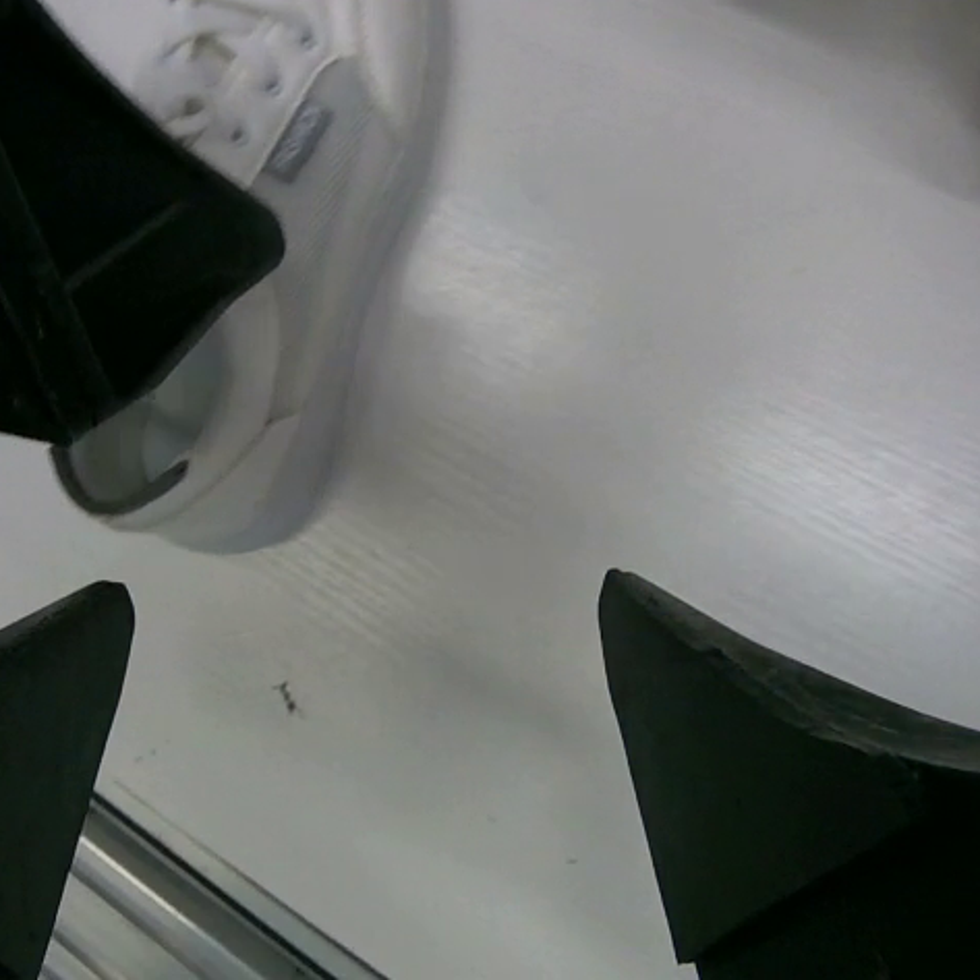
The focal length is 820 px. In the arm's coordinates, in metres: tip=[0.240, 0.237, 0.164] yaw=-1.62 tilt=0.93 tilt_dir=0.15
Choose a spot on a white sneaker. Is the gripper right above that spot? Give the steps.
White sneaker: pixel (301, 90)
Where the gripper would land: (482, 552)
Offset right in the picture ≈ -0.043 m
Offset up in the picture ≈ 0.141 m
Picture right, in the arm's axes = (cos(yaw), sin(yaw)) = (cos(-1.62), sin(-1.62)) = (-0.049, -0.999)
Picture up, in the arm's axes = (-sin(yaw), cos(yaw)) = (0.999, -0.049)
Move = offset right · picture right + offset up · picture up = -0.043 · (-0.049, -0.999) + 0.141 · (0.999, -0.049) = (0.143, 0.036) m
Target = tip + move = (0.240, 0.237) + (0.143, 0.036) = (0.383, 0.273) m
Distance to move = √(0.143² + 0.036²) = 0.147 m
Lined up (within 0.02 m)? 0.147 ≥ 0.02, so no
